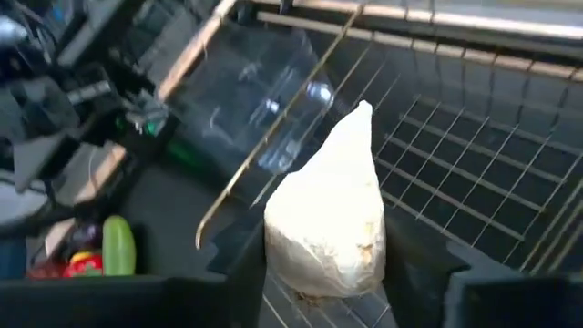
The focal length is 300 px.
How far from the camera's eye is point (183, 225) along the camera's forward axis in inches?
18.72

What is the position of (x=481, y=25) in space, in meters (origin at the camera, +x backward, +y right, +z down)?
(-0.324, 0.205, -0.154)

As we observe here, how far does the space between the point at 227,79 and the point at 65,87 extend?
27.1cm

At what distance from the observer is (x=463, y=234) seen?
0.263 m

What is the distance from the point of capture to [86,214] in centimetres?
57.5

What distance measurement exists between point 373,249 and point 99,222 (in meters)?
0.633

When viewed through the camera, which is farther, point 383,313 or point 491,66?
point 491,66

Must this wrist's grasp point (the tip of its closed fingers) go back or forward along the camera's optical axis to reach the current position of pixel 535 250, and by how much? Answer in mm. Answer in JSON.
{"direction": "forward", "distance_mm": 124}

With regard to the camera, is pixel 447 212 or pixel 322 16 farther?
pixel 322 16

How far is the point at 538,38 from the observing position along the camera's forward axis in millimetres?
285

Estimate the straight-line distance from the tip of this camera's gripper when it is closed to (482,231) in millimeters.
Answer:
216

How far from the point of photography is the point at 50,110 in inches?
13.75

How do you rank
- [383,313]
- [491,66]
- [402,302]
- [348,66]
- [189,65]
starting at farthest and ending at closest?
[189,65] → [348,66] → [491,66] → [383,313] → [402,302]

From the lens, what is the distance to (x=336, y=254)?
3.24 inches

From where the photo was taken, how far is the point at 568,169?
0.797 ft

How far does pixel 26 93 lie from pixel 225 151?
10.05 inches

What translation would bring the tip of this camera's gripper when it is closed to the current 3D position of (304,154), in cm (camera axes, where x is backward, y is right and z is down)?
(-28.8, 0.1, -3.2)

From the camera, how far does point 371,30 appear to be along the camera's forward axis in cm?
42.3

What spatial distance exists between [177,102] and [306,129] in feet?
1.239

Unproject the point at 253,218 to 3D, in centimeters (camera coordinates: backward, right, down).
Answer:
(-8.8, -1.3, 1.6)

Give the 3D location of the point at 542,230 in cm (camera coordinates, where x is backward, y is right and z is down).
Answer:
(-23.6, 19.8, 5.4)

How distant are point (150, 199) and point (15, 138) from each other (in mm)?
242

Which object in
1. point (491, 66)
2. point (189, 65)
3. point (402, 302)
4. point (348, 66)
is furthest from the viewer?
point (189, 65)

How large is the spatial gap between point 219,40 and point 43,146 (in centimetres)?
68.2

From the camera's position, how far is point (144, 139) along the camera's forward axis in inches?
23.34

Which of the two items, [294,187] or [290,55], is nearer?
[294,187]

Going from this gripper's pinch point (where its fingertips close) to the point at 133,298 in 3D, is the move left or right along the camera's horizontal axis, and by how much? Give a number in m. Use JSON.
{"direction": "left", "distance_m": 0.030}
